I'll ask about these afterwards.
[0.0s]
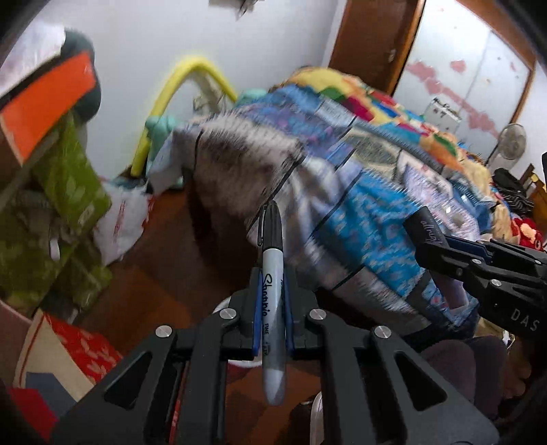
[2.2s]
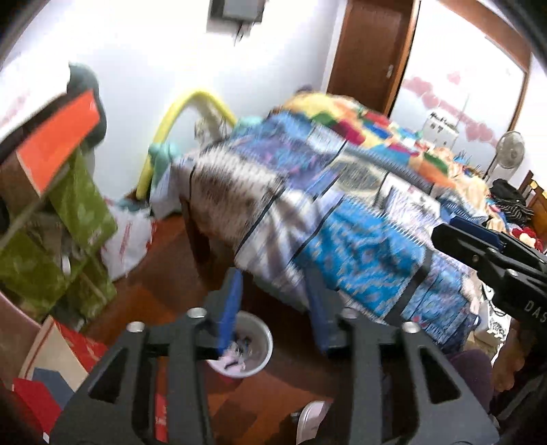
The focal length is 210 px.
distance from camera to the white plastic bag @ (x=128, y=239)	69.2 centimeters
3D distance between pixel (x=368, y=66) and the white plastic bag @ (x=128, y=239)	311.6 centimeters
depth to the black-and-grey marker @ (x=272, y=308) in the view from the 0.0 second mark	9.4 centimeters
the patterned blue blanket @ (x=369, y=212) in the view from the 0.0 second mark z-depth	37.3 centimeters
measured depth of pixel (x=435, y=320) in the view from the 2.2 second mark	34.4 centimeters
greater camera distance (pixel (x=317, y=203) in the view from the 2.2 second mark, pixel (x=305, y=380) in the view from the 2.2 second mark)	pixel (x=305, y=380) in the view from the 2.2 second mark
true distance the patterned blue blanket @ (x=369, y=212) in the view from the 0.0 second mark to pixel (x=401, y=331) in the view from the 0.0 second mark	32.2 centimeters
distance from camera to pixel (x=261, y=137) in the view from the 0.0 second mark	38.0 centimeters
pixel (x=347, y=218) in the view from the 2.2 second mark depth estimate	43.5 centimeters
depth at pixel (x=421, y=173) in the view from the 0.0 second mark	50.1 centimeters
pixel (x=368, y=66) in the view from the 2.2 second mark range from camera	202.2 centimeters
